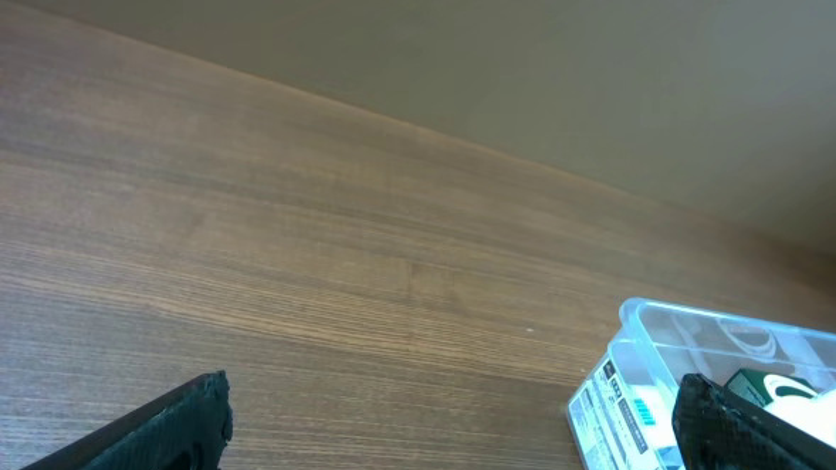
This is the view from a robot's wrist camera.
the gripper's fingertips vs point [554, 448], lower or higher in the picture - Higher
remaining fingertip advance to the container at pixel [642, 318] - 158 millimetres
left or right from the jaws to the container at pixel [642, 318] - Right
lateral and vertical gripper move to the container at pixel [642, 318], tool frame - Right 113 millimetres, down 97 millimetres
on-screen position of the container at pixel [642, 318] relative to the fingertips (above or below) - Above
